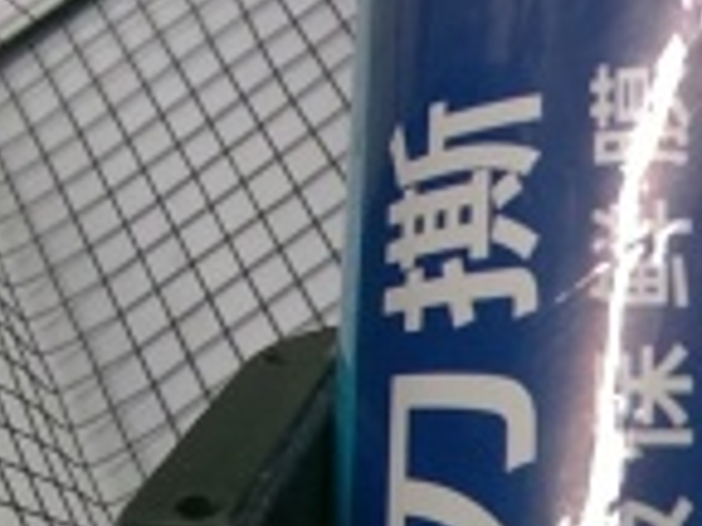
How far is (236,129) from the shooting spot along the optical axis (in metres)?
0.342

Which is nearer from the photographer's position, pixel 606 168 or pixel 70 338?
pixel 606 168

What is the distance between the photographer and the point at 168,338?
1.065 feet

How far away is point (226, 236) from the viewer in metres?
0.330

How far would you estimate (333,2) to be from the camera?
34.6 centimetres

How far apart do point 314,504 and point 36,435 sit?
234 millimetres

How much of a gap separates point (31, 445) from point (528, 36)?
0.825 ft

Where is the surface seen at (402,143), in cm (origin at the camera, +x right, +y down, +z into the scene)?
(0.4, -0.8, 7.7)

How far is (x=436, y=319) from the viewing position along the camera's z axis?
72 millimetres

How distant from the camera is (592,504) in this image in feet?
0.207

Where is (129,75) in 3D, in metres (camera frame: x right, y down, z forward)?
(-0.068, -0.059, 0.364)

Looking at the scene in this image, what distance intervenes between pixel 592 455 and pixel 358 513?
2.0 centimetres

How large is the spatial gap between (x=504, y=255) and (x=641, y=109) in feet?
0.042

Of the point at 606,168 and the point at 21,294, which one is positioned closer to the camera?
the point at 606,168

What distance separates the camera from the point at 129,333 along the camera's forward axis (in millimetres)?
329

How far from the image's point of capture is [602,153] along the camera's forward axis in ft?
0.219

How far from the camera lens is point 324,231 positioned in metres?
0.318

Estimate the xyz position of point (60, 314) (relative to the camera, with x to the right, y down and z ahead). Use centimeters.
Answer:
(-8.4, 1.6, 34.1)

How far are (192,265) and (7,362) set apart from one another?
5.7cm
